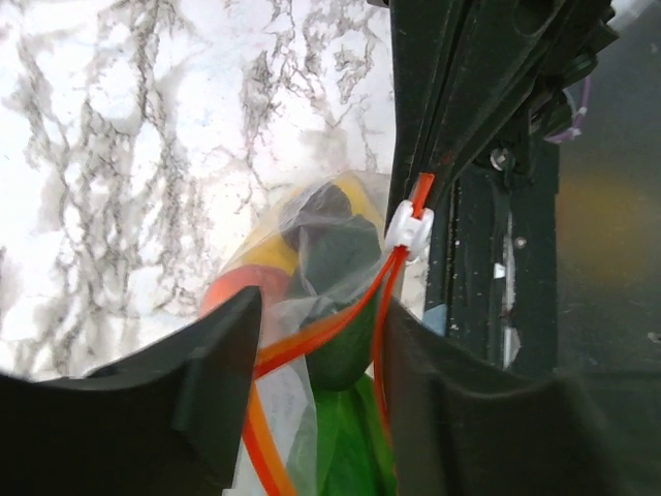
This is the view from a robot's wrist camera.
Prompt: From the camera, how far is pixel (191, 219)?
Response: about 37.2 cm

Prompt: Is pixel (9, 340) less than 20 cm from the camera? True or false?
Response: false

Prompt: What's the camera depth reading for pixel (408, 141)?
Response: about 11.9 cm

Prompt: Which one is farther, camera-wise: pixel (433, 45) or pixel (501, 390)?
Response: pixel (433, 45)

Prompt: Which has more distance from the camera: pixel (308, 155) or pixel (497, 32)?
Response: pixel (308, 155)

